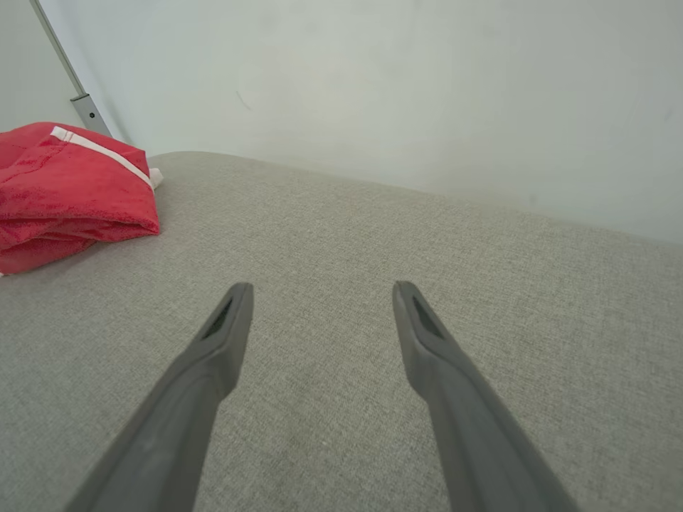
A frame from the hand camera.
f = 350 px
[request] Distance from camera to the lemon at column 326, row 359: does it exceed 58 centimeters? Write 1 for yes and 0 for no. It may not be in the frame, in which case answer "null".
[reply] null
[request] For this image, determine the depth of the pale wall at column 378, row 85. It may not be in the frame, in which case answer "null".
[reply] About 41.3 centimeters
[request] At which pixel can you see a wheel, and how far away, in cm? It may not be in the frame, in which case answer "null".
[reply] null
